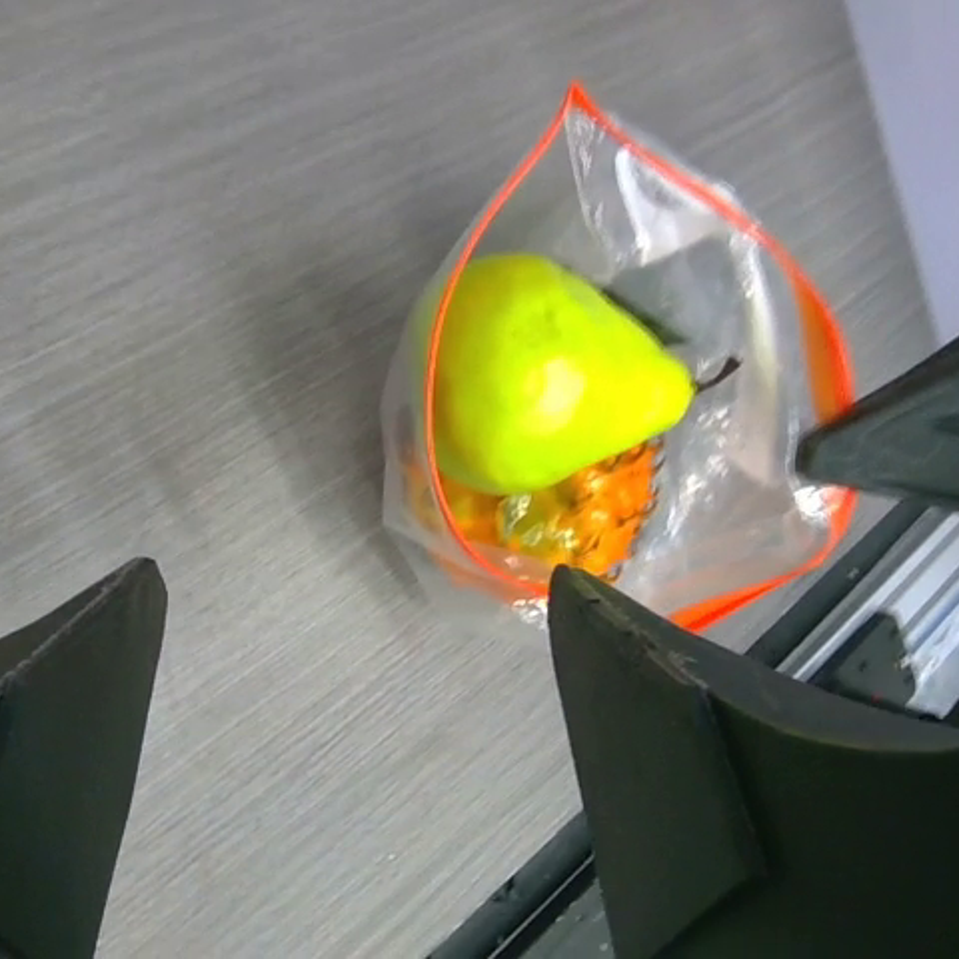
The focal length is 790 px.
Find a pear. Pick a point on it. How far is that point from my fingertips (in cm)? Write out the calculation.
Where the fingertips would meet: at (359, 580), depth ≈ 14.9 cm
Pear: at (546, 368), depth ≈ 22.3 cm
Ahead = object depth - fingertip depth = 22.3 - 14.9 = 7.4 cm
Right of the fingertips ≈ 5.1 cm
Down from the fingertips ≈ -5.1 cm
Distance = sqrt(ahead^2 + right^2 + down^2) = sqrt(7.4^2 + 5.1^2 + (-5.1)^2) = 10.3 cm
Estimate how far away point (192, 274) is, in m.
0.32
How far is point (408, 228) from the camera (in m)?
0.37
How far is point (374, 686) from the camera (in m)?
0.36
